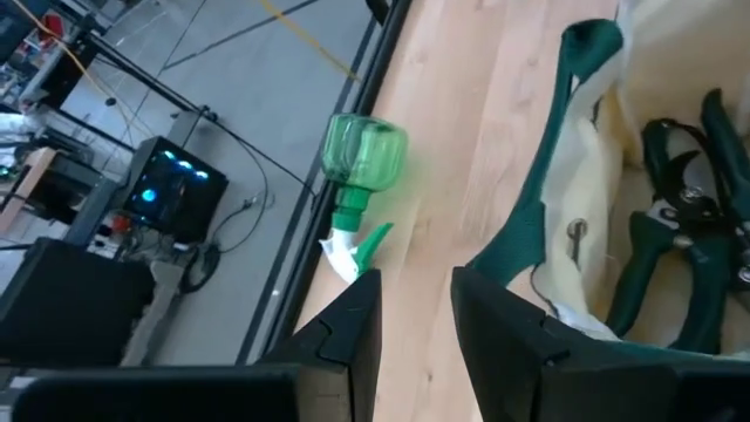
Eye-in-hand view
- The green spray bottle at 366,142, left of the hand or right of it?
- Left.
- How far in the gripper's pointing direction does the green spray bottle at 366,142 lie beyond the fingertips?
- Around 280mm.
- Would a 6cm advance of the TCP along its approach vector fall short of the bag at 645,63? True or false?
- True.
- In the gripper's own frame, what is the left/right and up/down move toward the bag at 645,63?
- 139mm right, then 63mm up.
